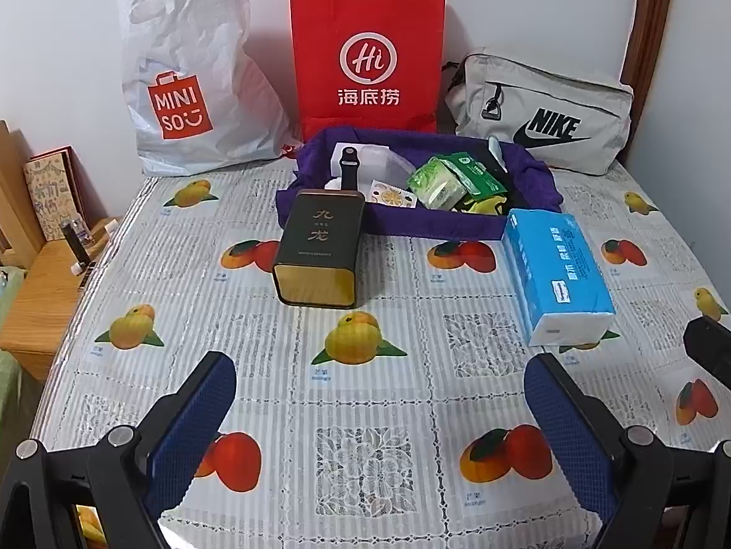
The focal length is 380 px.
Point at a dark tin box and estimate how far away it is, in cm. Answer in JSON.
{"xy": [319, 255], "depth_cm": 35.3}
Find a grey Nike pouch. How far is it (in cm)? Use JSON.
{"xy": [547, 113], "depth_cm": 56.2}
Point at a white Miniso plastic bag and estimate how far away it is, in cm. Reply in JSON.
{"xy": [190, 82], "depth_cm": 42.5}
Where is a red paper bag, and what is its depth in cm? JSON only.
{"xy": [368, 58], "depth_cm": 51.9}
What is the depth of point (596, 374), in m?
0.33
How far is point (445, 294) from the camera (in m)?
0.41
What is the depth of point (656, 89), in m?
0.63
